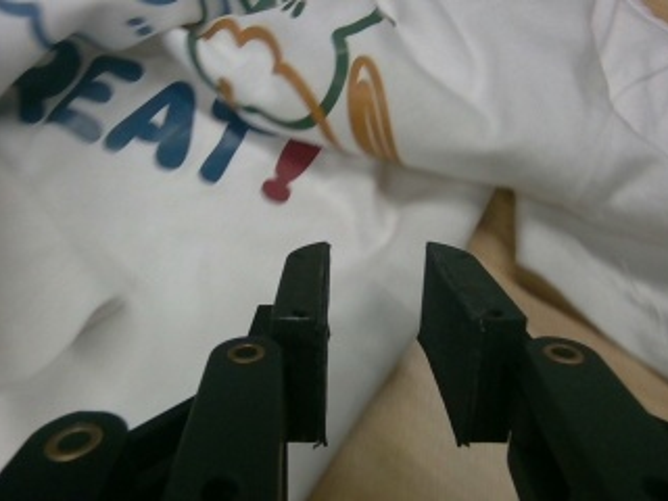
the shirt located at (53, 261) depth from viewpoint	14.1 centimetres
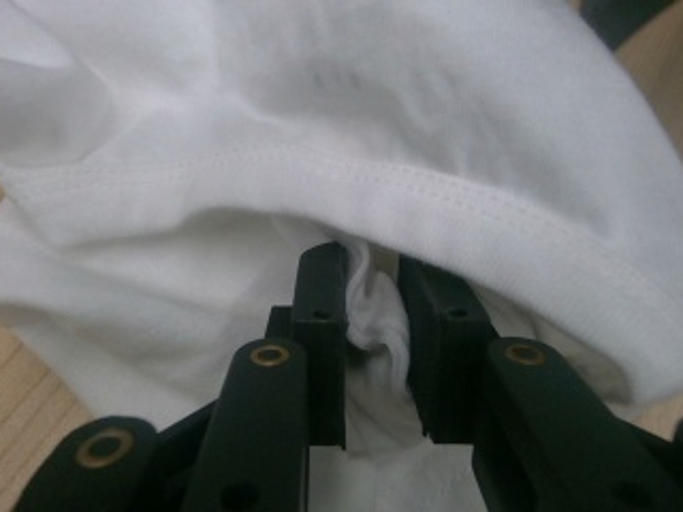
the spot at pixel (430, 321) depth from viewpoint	8.1 centimetres
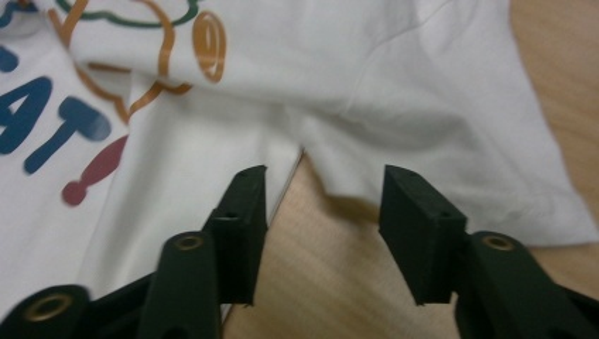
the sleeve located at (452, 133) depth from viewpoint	11.4 centimetres
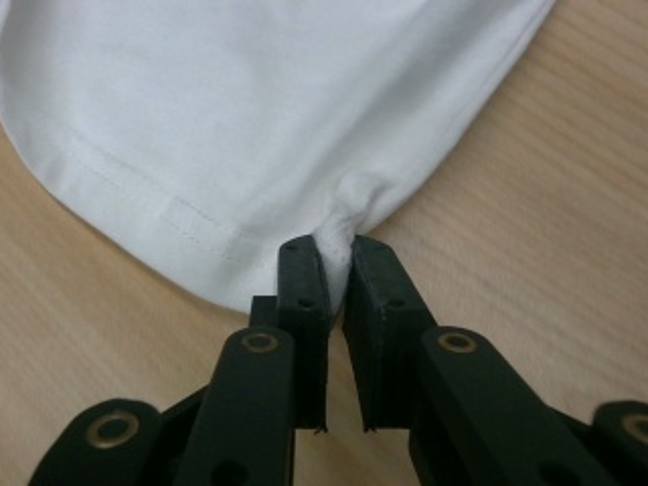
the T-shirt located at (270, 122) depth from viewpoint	12.1 centimetres
